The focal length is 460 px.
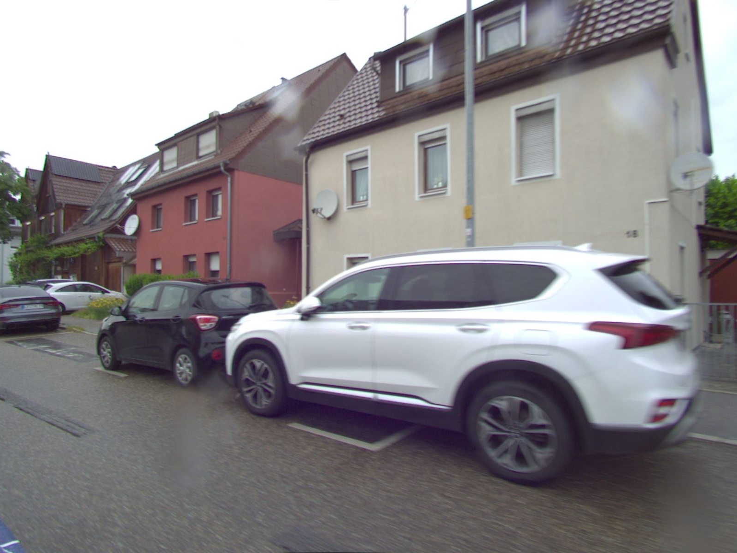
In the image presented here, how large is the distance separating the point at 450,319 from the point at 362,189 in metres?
9.59

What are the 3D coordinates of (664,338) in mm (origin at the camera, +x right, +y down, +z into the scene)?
(1817, 368, 2966)

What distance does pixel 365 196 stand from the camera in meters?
12.7

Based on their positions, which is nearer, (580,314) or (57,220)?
(580,314)

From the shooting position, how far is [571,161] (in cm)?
902

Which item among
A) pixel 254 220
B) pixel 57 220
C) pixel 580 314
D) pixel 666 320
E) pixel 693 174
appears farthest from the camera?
pixel 57 220

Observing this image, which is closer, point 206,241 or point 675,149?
point 675,149

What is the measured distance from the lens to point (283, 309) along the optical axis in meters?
4.86

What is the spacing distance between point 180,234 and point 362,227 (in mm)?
9957

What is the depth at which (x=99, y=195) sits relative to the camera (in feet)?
103

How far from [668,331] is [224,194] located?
51.2 feet

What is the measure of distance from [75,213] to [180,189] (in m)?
16.0

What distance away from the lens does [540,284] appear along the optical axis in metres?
3.42

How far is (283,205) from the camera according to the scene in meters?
17.9

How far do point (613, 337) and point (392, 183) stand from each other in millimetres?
9007

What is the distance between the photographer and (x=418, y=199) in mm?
11135

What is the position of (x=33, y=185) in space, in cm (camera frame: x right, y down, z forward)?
(-2547, -677, 3321)

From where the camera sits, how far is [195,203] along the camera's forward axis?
61.5 ft

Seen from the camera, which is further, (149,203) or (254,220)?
(149,203)

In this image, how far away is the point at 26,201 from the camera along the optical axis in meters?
29.0

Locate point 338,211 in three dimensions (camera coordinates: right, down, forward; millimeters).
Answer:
(-856, -1761, 12770)

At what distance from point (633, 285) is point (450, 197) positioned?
772 centimetres

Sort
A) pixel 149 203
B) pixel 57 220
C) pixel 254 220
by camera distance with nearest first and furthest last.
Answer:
pixel 254 220 → pixel 149 203 → pixel 57 220
